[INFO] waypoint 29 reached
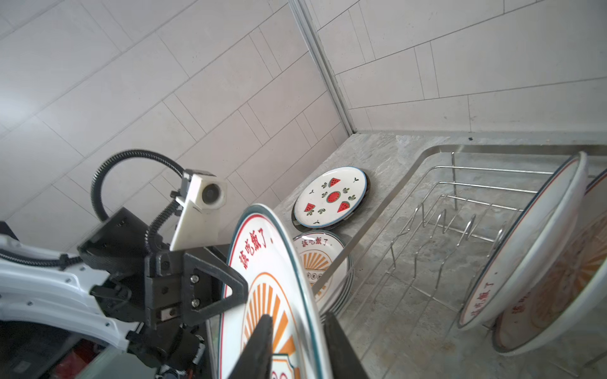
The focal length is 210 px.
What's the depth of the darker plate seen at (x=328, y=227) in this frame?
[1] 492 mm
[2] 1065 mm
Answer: [1] 492 mm
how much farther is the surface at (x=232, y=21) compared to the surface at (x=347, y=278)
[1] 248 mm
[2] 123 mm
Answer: [1] 248 mm
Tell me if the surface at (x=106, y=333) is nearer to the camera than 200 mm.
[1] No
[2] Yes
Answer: [1] No
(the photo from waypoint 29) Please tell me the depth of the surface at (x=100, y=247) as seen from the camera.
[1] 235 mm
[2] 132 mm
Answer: [1] 235 mm
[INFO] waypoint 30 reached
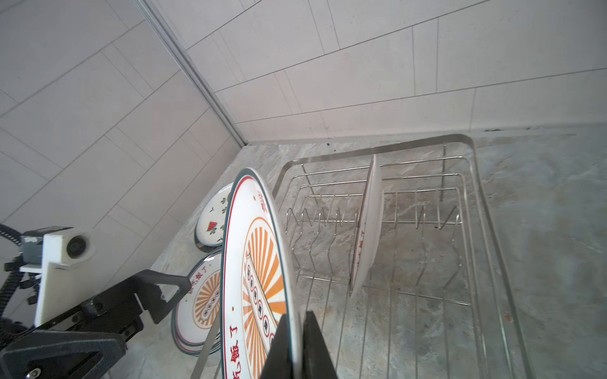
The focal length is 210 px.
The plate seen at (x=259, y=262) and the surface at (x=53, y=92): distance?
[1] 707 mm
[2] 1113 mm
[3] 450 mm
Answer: [1] 707 mm
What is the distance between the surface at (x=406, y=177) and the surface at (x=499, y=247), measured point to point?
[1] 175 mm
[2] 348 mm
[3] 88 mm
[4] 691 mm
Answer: [1] 175 mm
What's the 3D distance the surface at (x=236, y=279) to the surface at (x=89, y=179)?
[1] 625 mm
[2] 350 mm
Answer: [1] 625 mm
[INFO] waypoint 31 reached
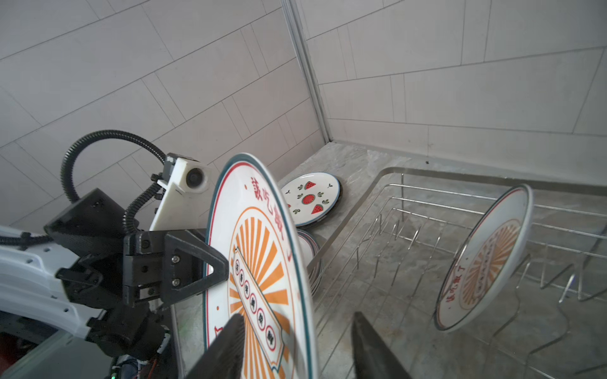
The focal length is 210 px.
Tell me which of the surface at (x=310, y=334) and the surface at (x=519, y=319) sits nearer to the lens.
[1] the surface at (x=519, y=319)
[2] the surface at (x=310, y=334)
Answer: [2] the surface at (x=310, y=334)
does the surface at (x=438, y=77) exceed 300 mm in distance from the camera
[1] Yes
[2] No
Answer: [1] Yes
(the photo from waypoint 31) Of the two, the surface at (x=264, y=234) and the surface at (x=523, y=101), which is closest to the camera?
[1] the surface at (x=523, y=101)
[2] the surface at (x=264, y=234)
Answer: [2] the surface at (x=264, y=234)
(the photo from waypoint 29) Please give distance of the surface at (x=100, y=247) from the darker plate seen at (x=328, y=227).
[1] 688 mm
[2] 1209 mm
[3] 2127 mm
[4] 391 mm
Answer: [4] 391 mm
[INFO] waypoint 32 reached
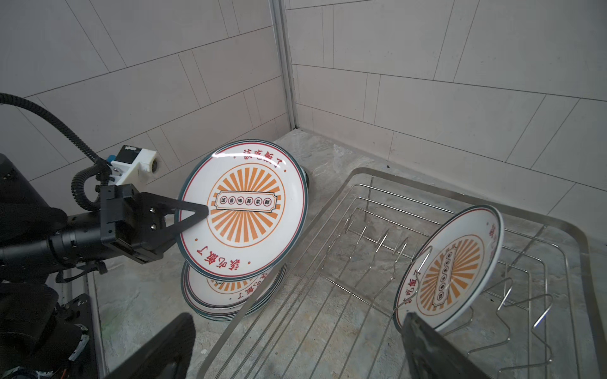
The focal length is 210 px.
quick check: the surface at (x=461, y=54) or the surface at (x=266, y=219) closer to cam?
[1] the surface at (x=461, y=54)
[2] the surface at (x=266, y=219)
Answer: [2] the surface at (x=266, y=219)
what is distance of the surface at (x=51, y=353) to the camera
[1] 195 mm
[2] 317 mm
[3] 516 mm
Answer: [2] 317 mm
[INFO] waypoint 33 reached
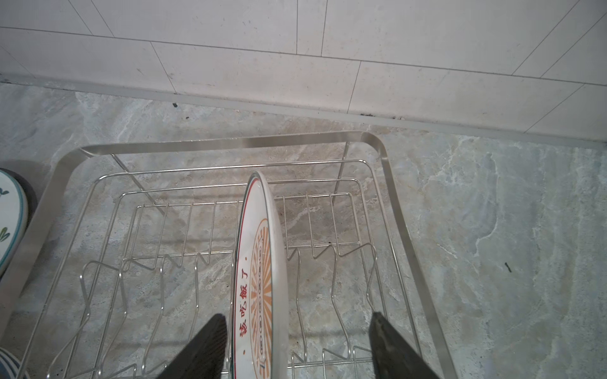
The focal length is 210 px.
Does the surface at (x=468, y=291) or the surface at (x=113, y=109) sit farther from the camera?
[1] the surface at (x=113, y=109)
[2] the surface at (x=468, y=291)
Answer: [1] the surface at (x=113, y=109)
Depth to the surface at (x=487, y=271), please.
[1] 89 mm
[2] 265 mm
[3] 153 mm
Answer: [2] 265 mm
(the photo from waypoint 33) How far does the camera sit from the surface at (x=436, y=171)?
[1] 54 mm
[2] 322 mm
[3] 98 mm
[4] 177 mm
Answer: [2] 322 mm
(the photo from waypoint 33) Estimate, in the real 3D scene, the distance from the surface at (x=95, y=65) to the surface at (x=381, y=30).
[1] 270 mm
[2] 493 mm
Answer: [2] 493 mm
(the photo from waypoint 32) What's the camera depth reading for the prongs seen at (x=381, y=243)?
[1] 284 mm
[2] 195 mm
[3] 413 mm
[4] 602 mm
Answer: [3] 413 mm
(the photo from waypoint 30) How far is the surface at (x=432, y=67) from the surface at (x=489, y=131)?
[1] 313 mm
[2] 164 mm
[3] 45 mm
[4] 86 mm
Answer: [2] 164 mm
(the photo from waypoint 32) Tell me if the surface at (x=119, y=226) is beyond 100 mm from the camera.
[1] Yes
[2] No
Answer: [1] Yes
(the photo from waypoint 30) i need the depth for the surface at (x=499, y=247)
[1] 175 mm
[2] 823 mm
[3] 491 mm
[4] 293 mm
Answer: [4] 293 mm
